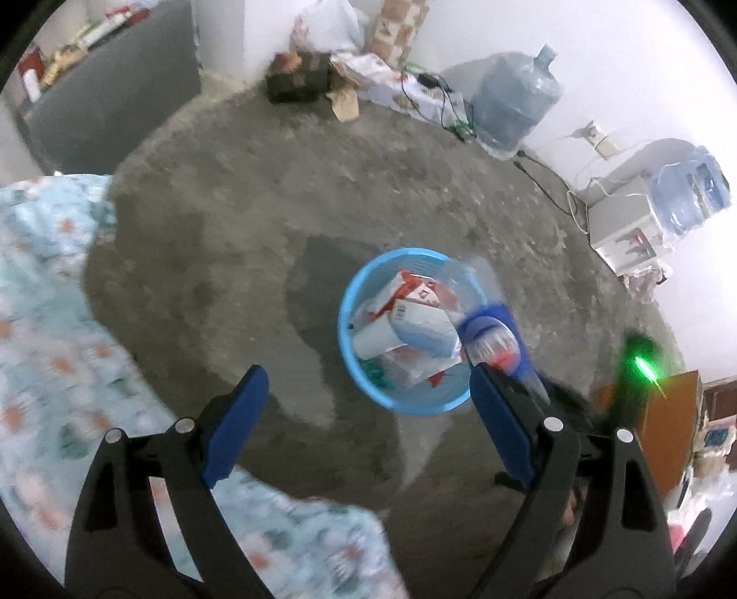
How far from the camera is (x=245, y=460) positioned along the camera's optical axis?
0.466m

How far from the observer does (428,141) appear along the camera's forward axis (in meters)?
0.826

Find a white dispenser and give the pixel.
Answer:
(636, 221)

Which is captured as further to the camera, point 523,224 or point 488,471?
point 523,224

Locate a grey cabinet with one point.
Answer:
(102, 106)

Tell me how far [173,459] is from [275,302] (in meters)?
0.538

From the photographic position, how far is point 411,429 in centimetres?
57.0

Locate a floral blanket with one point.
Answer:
(46, 323)

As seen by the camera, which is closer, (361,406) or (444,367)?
(444,367)

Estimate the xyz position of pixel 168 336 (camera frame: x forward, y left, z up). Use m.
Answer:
(0.491, 0.434, -0.091)

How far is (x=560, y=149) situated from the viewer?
0.900 metres

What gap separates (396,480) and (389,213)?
2.116ft

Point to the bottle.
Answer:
(488, 337)

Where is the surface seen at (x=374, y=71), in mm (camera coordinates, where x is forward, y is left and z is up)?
(729, -12, 740)

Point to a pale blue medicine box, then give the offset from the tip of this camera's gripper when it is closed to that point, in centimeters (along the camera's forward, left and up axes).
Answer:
[424, 332], offset (27.1, -7.8, -2.1)

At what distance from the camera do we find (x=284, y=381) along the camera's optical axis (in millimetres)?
535

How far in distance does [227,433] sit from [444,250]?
0.698 m

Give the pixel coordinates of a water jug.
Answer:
(516, 106)

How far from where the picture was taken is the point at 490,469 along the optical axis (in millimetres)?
585

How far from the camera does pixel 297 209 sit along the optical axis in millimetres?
645

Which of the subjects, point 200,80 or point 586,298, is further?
point 586,298

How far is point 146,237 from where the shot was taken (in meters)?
0.527

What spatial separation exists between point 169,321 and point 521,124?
1.199 meters
